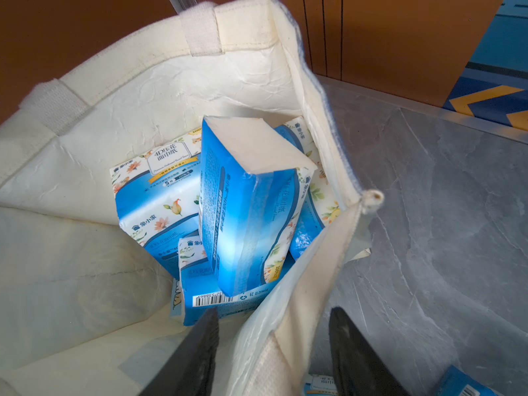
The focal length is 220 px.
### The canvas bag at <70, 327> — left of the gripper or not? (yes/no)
Yes.

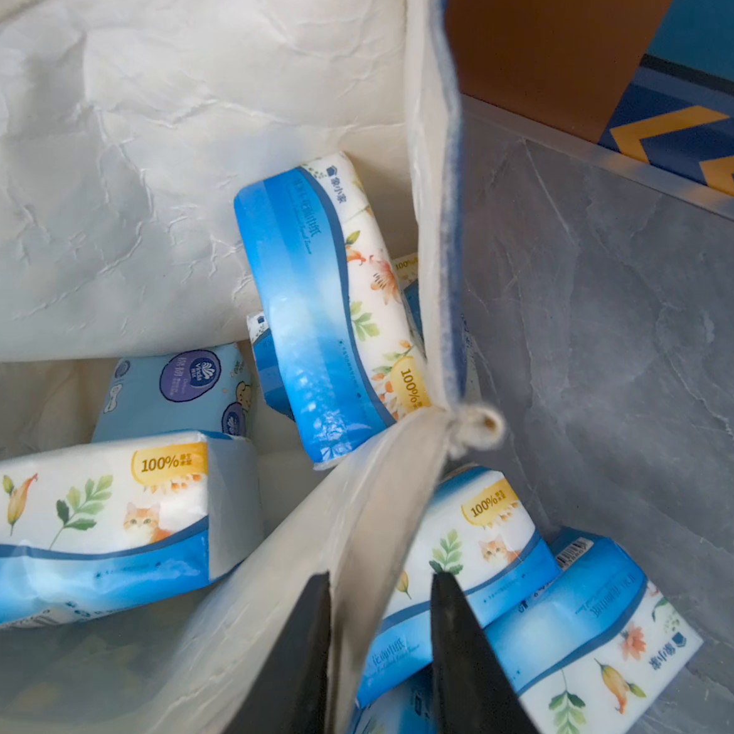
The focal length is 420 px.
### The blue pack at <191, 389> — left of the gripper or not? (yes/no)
Yes.

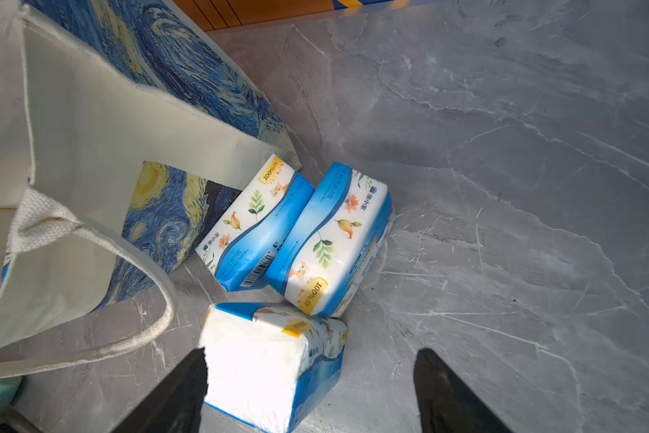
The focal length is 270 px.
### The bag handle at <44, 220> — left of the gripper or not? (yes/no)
Yes.

